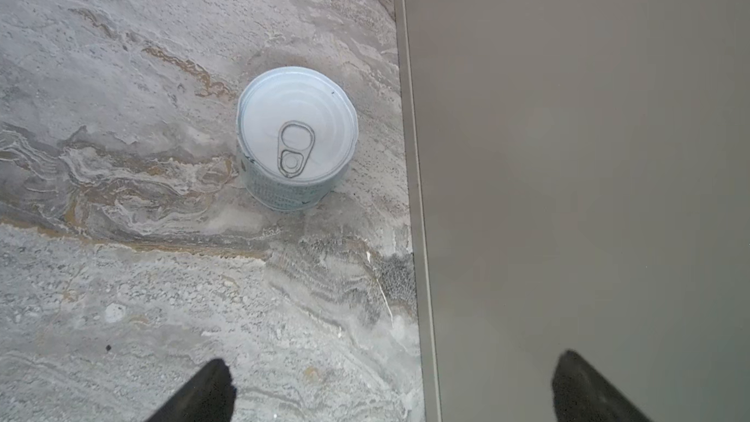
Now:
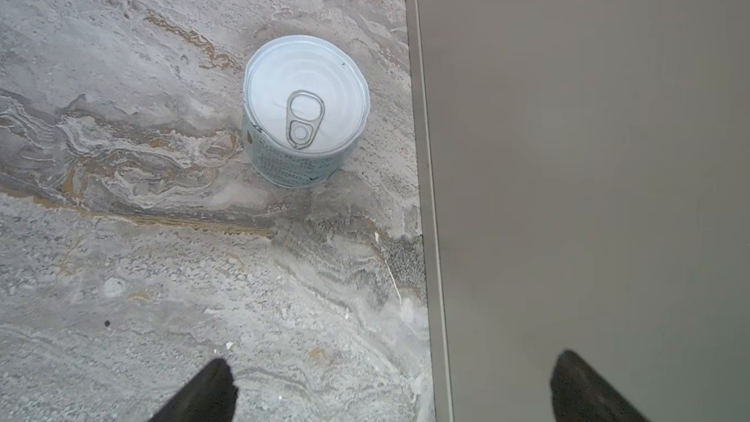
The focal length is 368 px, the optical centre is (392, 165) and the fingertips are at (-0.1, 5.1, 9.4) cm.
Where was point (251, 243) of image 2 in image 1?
[247, 265]
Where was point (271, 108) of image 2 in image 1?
[263, 139]
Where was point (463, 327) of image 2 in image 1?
[454, 340]
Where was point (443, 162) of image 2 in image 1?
[432, 183]
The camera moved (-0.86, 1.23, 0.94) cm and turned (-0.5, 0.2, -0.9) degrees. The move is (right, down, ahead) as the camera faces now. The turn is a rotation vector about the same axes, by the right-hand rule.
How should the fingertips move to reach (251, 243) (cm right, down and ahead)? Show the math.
In image 1: (247, 265)
Lens distortion: small, but non-square pixels can throw off triangulation
Estimated depth ≈ 23.8 cm
Right of the camera ≈ -9.1 cm
Down from the camera ≈ 4.7 cm
Offset = (right, down, depth) - fingertips = (-9.1, 4.7, 23.8) - (-0.1, 5.1, 9.4) = (-9.0, -0.4, 14.4) cm
Between the fingers? no
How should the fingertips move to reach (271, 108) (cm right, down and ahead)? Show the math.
In image 1: (263, 139)
Lens distortion: small, but non-square pixels can throw off triangulation
Estimated depth ≈ 20.8 cm
Right of the camera ≈ -6.9 cm
Down from the camera ≈ -3.0 cm
Offset = (right, down, depth) - fingertips = (-6.9, -3.0, 20.8) - (-0.1, 5.1, 9.4) = (-6.8, -8.1, 11.4) cm
Between the fingers? no
